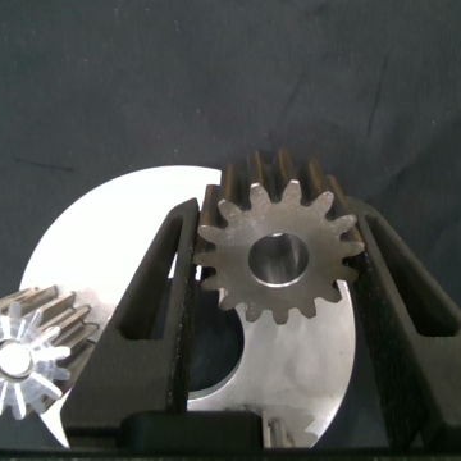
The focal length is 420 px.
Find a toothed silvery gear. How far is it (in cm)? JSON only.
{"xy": [281, 234], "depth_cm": 10.7}
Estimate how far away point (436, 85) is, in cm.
15.9
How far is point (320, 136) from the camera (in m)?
0.163
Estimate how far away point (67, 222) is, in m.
0.165
